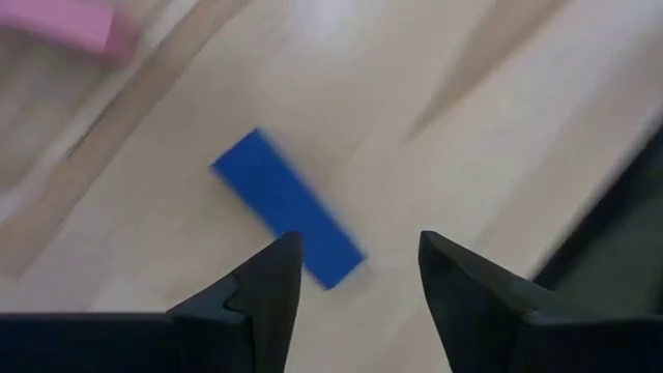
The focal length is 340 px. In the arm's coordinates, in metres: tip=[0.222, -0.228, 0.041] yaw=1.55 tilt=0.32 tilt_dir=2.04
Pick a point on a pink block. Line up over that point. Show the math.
Pink block: at (88, 26)
Spot straight below the gripper: (330, 215)
Error right in the image ≈ -0.080 m
Error up in the image ≈ 0.070 m
Image right, in the arm's axes = (cos(yaw), sin(yaw)) = (cos(1.55), sin(1.55)) = (0.021, 1.000)
Image up, in the arm's axes = (-sin(yaw), cos(yaw)) = (-1.000, 0.021)
Move = error right · image right + error up · image up = -0.080 · (0.021, 1.000) + 0.070 · (-1.000, 0.021) = (-0.072, -0.079) m
Goal = tip + move = (0.222, -0.228) + (-0.072, -0.079) = (0.150, -0.307) m
Distance to move = √((-0.072)² + (-0.079)²) = 0.107 m
Lined up to begin with (within 0.02 m)? 0.107 ≥ 0.02, so no
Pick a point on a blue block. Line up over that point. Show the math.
Blue block: at (252, 167)
Spot straight below the gripper: (330, 215)
Error right in the image ≈ -0.032 m
Error up in the image ≈ 0.023 m
Image right, in the arm's axes = (cos(yaw), sin(yaw)) = (cos(1.55), sin(1.55)) = (0.021, 1.000)
Image up, in the arm's axes = (-sin(yaw), cos(yaw)) = (-1.000, 0.021)
Move = error right · image right + error up · image up = -0.032 · (0.021, 1.000) + 0.023 · (-1.000, 0.021) = (-0.024, -0.032) m
Goal = tip + move = (0.222, -0.228) + (-0.024, -0.032) = (0.198, -0.260) m
Distance to move = √((-0.024)² + (-0.032)²) = 0.040 m
Lined up to begin with (within 0.02 m)? 0.040 ≥ 0.02, so no
